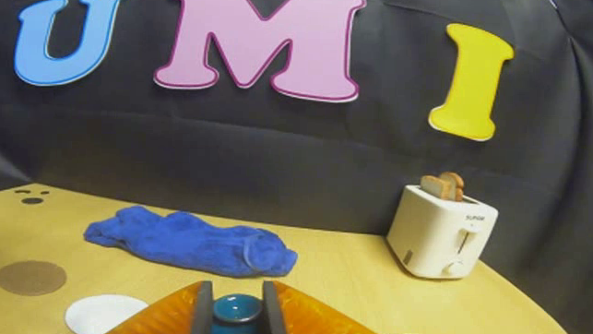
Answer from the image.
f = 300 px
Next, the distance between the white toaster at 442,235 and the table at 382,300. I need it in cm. I'd say 15.6 centimetres.
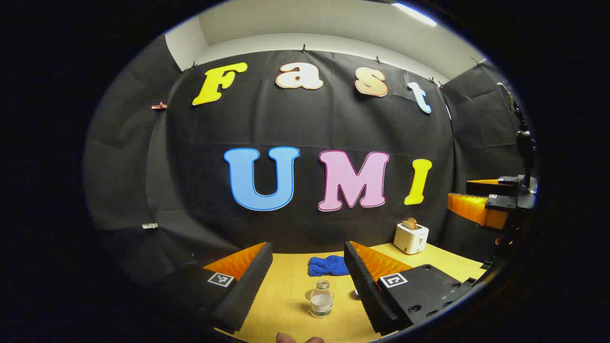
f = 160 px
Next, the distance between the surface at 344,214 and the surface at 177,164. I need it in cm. I'd say 93.6 centimetres.
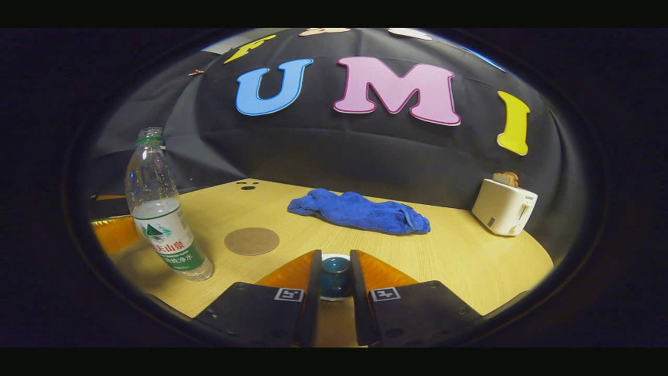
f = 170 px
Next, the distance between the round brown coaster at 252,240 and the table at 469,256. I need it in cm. I'd say 45.8 centimetres.
